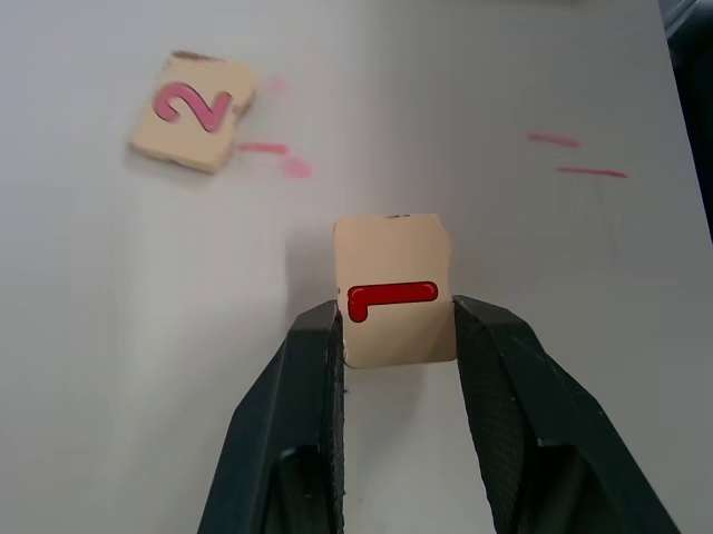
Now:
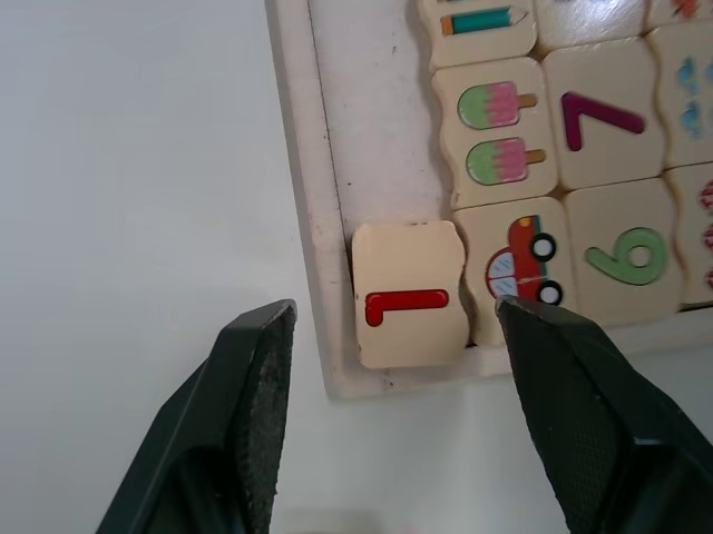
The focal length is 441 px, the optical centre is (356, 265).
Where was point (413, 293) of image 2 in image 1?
moved
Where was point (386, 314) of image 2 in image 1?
moved
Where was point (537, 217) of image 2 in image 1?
out of view
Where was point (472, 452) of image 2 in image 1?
[339, 24]
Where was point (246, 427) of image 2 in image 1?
on the gripper
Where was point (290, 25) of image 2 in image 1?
out of view
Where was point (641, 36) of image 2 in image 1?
out of view
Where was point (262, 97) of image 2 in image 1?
out of view
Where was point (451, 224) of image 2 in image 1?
moved
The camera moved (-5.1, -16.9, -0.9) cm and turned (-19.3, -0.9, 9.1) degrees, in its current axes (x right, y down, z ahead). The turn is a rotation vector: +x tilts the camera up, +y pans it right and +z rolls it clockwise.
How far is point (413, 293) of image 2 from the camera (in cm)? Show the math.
In image 1: it moved, so can't triangulate
Depth ≈ 10.9 cm
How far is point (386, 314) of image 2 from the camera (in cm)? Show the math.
In image 1: it moved, so can't triangulate
Depth ≈ 11.0 cm
